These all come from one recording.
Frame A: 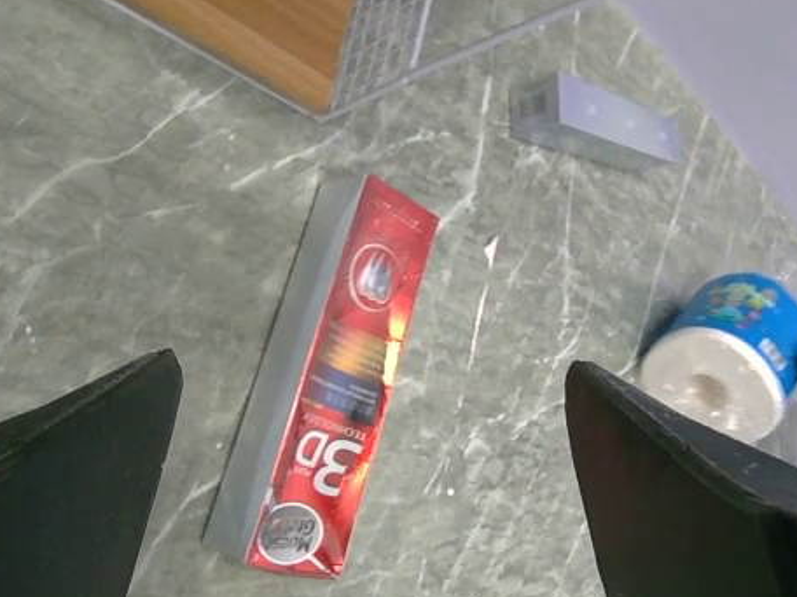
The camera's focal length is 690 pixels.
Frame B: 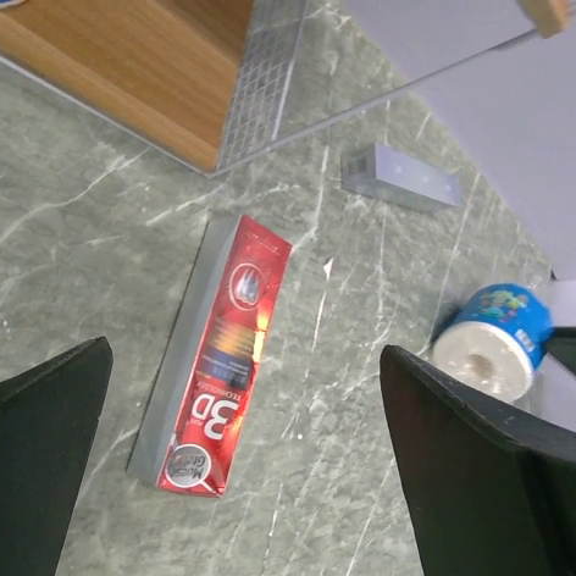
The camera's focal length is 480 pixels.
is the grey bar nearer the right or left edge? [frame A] right
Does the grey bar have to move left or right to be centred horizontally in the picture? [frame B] left
